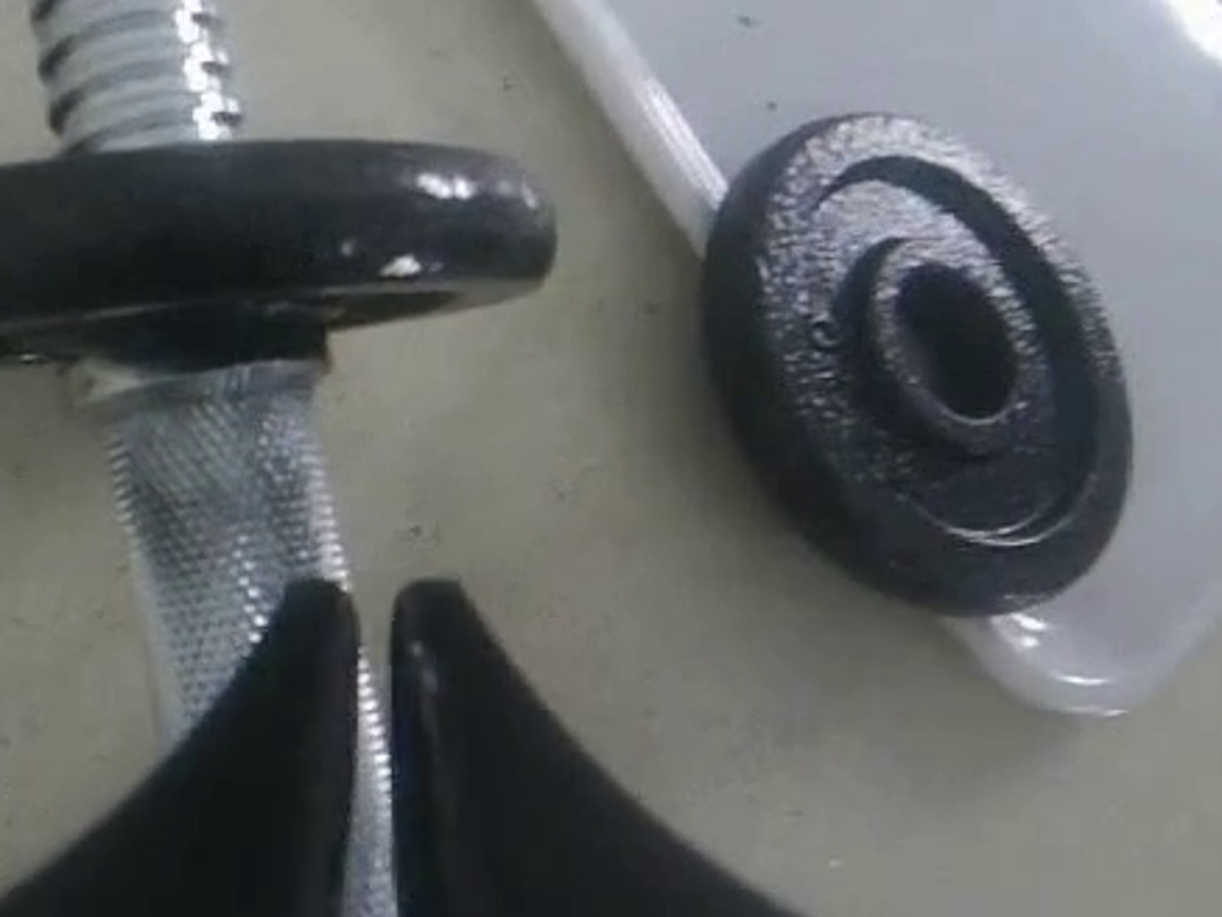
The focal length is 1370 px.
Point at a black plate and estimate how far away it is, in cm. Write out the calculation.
Position in the image: (918, 359)
Edge pixels: (756, 157), (1073, 579)
Size in pixels = sqrt((1073 - 756)^2 + (579 - 157)^2) = 528 px
True size ≈ 9.1 cm
Depth = focal length * true size / size in pixels = 1370 * 9.1 / 528 = 23.6 cm
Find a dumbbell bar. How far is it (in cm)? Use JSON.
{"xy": [216, 543], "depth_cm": 15.1}
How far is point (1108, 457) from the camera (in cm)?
25.1
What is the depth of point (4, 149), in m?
0.21
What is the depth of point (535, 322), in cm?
23.9
